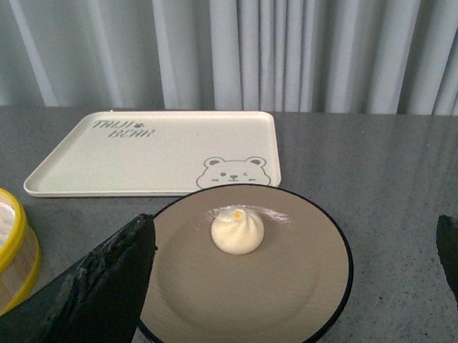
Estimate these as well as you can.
> How much reach is still needed along the approach axis to get level with the plate at 274,298? A rough figure will do.
143 millimetres
